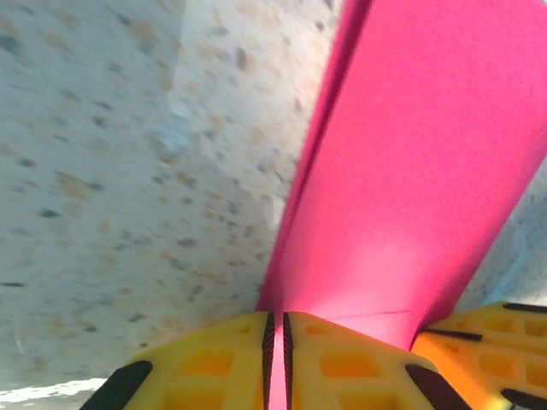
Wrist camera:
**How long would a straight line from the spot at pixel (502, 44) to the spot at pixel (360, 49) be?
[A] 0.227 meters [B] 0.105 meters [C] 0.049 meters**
C

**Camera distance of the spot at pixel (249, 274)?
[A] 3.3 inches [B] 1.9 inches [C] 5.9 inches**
A

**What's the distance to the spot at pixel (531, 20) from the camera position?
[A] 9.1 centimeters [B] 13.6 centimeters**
A

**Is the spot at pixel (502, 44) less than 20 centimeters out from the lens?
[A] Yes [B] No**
A

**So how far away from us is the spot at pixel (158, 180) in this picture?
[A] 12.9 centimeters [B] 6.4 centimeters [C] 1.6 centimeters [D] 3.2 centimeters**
B

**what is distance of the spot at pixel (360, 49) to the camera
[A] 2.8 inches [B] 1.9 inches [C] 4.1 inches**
A

